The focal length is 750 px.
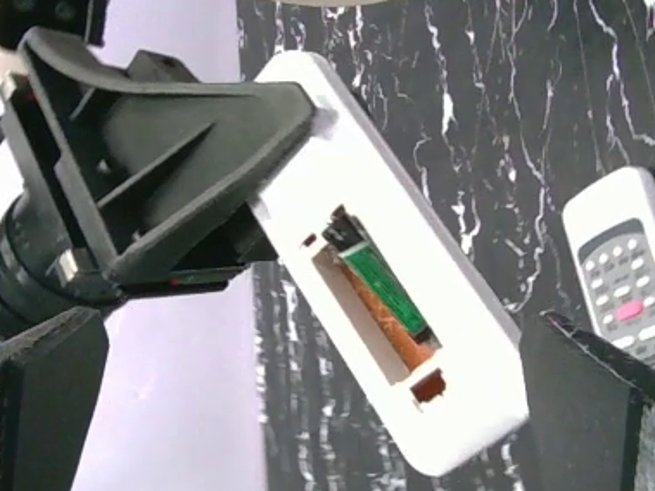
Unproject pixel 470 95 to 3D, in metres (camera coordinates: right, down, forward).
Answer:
(0.095, -0.099, 0.495)

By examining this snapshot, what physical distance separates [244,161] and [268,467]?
0.631 m

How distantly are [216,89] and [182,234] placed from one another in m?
0.046

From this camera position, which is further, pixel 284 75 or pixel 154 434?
pixel 154 434

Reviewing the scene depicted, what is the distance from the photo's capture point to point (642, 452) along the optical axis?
9.0cm

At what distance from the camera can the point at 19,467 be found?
0.113 metres

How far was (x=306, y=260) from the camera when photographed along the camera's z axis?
22.5 centimetres

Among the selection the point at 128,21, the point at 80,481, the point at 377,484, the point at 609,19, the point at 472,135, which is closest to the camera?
the point at 609,19

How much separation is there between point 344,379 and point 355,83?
253 mm

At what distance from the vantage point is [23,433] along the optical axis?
0.114 metres

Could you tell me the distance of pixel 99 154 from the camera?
25.4cm

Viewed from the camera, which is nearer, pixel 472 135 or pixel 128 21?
pixel 472 135

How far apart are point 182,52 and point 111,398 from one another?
0.399m

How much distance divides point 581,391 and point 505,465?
37.4cm

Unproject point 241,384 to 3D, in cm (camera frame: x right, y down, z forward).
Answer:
(-9.5, 15.4, 83.7)

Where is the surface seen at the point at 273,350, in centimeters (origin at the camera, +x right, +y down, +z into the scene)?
(-5.6, 11.0, 79.2)

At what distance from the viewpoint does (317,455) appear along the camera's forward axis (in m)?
0.694

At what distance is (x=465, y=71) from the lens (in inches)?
19.69

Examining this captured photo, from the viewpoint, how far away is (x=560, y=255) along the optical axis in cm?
42.0

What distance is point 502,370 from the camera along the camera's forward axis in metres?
0.192

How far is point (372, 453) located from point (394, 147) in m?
0.246

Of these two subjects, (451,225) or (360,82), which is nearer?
(451,225)

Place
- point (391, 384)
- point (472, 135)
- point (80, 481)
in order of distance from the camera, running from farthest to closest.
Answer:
point (80, 481), point (472, 135), point (391, 384)
